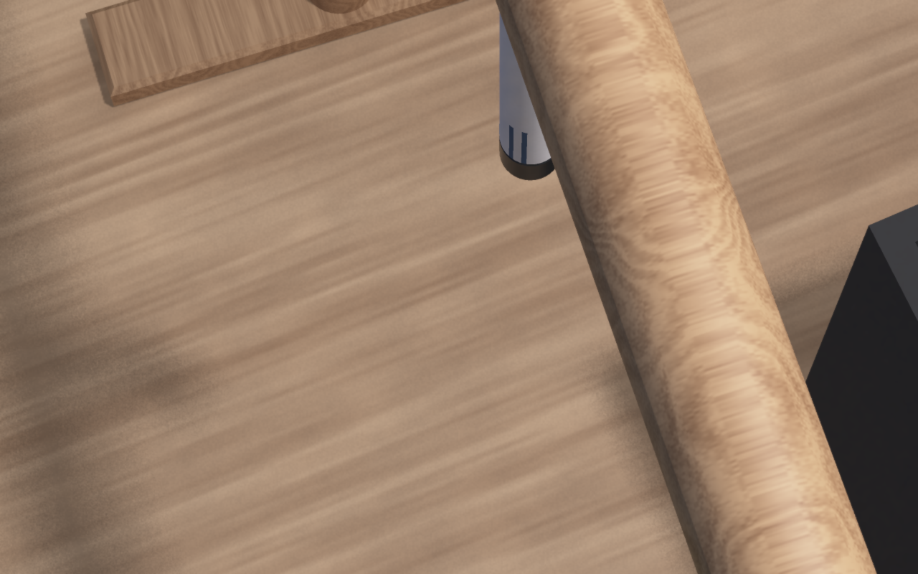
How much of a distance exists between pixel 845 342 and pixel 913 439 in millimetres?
37

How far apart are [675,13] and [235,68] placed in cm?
14.2

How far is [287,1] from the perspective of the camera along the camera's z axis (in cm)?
85.6

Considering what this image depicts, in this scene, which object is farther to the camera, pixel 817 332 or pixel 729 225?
pixel 817 332

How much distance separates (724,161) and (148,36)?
186 mm

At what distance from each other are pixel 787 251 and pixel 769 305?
0.47 metres

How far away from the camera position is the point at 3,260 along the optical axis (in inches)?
33.24

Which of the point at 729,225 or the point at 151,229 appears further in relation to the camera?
the point at 151,229

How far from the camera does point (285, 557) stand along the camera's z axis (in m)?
0.81

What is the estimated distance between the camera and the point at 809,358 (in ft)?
2.73

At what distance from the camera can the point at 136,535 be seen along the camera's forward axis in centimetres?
81.7

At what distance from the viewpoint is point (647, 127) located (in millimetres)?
380

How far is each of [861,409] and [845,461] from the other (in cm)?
4.4

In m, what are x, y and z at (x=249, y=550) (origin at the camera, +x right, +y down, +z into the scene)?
(-0.063, 0.079, 0.815)

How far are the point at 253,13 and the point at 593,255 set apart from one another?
0.49 meters

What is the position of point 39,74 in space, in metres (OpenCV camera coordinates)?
(-0.134, -0.068, 0.863)

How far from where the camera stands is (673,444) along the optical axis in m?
0.37

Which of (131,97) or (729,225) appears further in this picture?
(131,97)

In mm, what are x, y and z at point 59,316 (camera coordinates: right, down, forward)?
(-124, 9, 838)

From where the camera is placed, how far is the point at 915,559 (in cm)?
69.9

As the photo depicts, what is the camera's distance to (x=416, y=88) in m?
0.86
